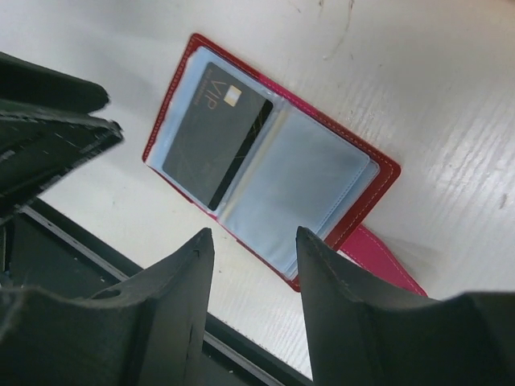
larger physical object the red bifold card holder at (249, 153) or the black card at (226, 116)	The red bifold card holder
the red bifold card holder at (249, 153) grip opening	9.9 centimeters
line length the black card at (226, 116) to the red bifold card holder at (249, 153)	2.8 centimeters
